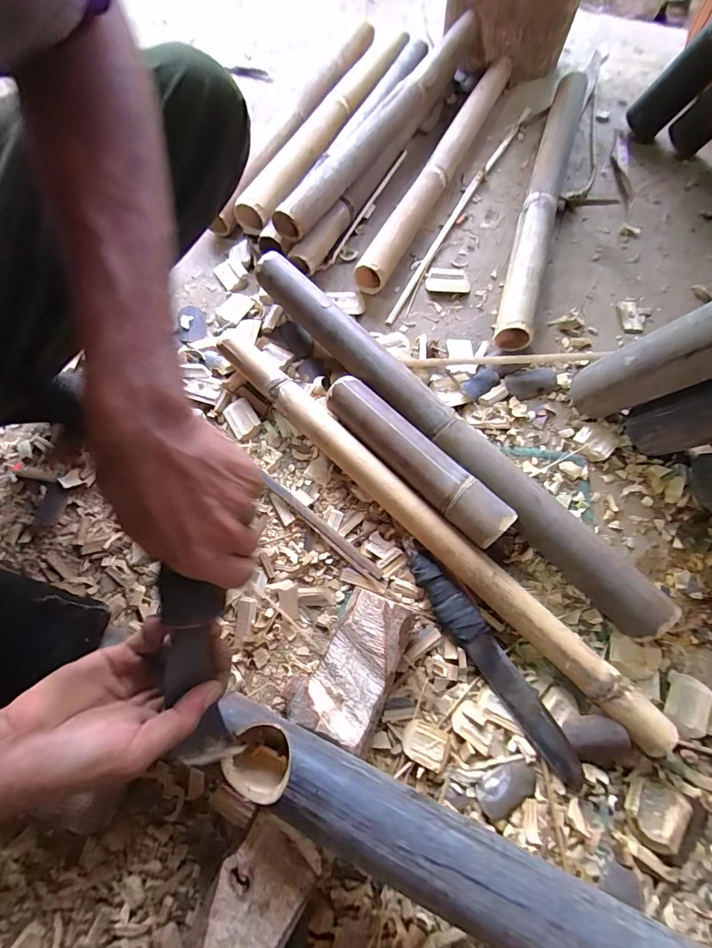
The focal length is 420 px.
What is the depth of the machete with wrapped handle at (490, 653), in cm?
44.7
